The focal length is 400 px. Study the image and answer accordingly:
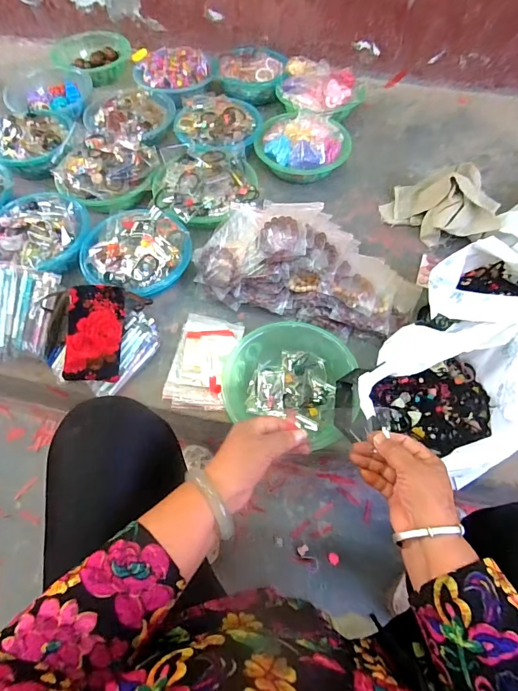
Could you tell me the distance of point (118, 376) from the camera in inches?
28.64

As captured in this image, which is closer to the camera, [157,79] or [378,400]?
[378,400]

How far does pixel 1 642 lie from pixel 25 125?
1144 millimetres

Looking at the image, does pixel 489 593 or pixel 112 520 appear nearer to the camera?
pixel 489 593

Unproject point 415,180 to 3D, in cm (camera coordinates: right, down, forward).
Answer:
(40.1, -42.3, 102.2)

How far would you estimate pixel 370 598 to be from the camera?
2.463ft

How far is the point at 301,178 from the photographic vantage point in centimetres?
99.1

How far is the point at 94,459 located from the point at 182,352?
360 millimetres

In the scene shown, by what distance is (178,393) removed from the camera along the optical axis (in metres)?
0.75

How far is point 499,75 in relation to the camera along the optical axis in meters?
1.23

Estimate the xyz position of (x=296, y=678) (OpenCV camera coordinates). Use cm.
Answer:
(2.4, 21.0, 25.2)

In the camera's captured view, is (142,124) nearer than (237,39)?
Yes

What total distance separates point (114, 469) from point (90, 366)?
11.40 inches

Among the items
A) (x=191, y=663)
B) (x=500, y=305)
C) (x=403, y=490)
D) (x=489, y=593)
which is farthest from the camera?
(x=500, y=305)

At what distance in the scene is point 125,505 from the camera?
18.38 inches

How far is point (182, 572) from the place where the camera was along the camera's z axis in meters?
0.35

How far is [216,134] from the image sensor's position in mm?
1002

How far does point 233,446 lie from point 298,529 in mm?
501

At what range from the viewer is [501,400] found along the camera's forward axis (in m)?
0.59

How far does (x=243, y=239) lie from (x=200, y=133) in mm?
401

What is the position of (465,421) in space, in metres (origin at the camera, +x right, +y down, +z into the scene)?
(0.349, 0.129, 0.673)

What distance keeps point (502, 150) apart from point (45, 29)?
1.56 m

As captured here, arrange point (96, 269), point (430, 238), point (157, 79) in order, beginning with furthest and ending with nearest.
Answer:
point (157, 79)
point (430, 238)
point (96, 269)
